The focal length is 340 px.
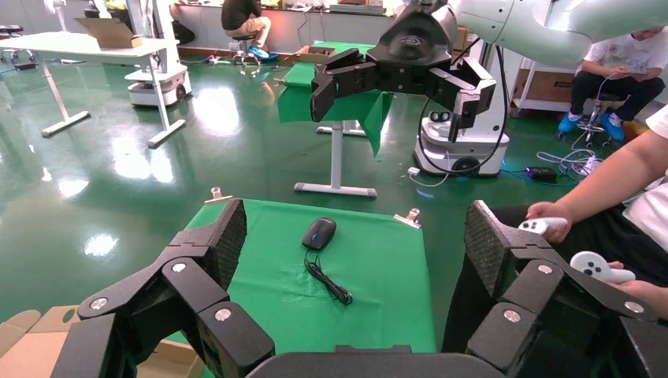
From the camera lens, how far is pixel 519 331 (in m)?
0.079

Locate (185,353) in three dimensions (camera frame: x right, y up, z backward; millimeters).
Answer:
(-247, -265, -562)

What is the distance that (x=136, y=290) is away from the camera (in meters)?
0.097

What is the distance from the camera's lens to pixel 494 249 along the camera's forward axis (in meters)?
0.127

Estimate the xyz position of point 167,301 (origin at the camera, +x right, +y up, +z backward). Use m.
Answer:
(-0.049, -0.032, -0.100)

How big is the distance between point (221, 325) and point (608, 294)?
0.349 feet

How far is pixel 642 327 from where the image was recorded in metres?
0.084

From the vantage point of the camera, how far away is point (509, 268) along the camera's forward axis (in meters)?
0.119

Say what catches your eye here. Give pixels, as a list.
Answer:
- mouse [320, 234]

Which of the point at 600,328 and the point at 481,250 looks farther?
the point at 481,250

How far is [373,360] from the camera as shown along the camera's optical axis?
0.232 ft

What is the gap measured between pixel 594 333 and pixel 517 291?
26 mm

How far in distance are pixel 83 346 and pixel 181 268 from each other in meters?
0.031

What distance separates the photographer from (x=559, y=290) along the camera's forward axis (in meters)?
0.103

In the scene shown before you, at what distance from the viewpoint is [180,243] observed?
12.0 centimetres

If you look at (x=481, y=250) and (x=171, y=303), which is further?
(x=481, y=250)
